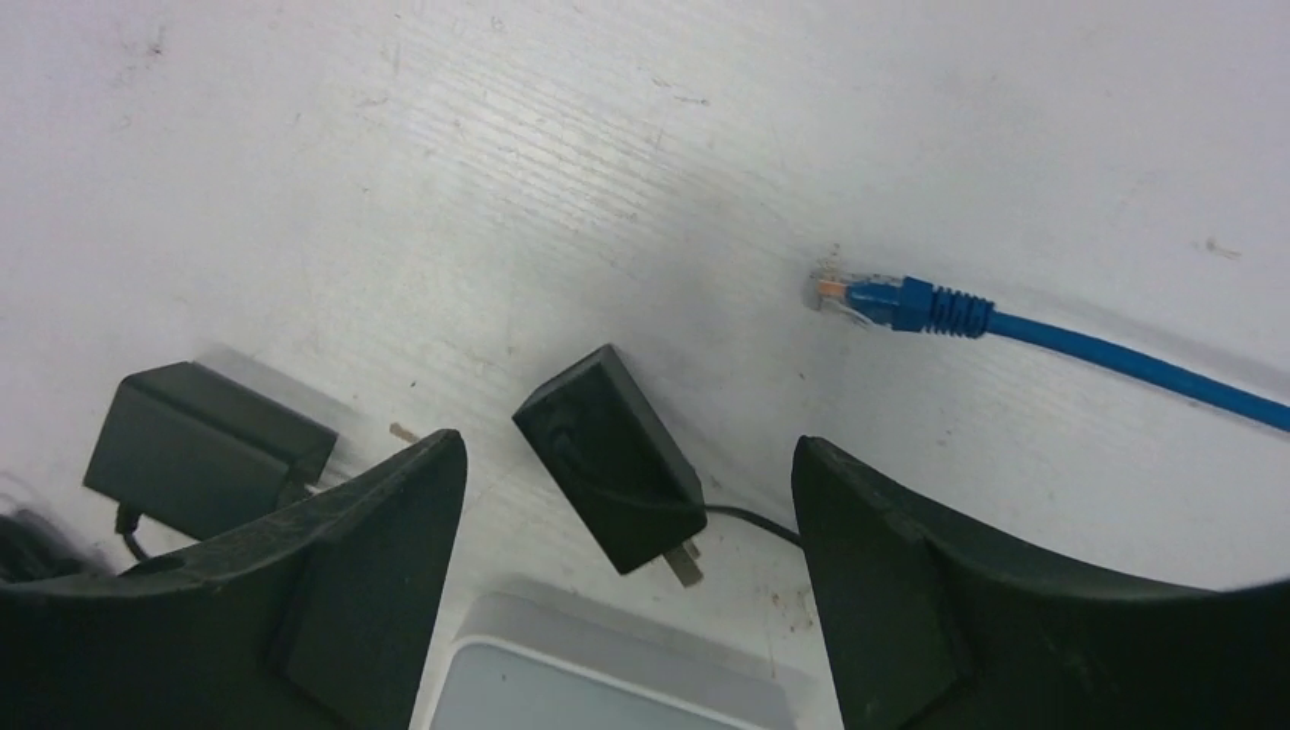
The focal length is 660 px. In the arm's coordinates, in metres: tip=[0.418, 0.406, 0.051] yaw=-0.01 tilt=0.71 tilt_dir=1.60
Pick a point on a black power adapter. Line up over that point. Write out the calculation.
Black power adapter: pixel (594, 429)
Going straight down, the gripper lands at: (628, 438)
Error right in the image: about -0.008 m
Error up in the image: about 0.002 m
Image right, in the arm's axes = (cos(yaw), sin(yaw)) = (cos(-0.01), sin(-0.01)) = (1.000, -0.010)
Image up, in the arm's axes = (-sin(yaw), cos(yaw)) = (0.010, 1.000)
Move = error right * image right + error up * image up = -0.008 * (1.000, -0.010) + 0.002 * (0.010, 1.000) = (-0.008, 0.002) m
New position = tip + move = (0.418, 0.406) + (-0.008, 0.002) = (0.410, 0.408) m
Length of the move = sqrt((-0.008)^2 + 0.002^2) = 0.008 m
Already lined up (within 0.02 m)? 0.008 < 0.02, so yes
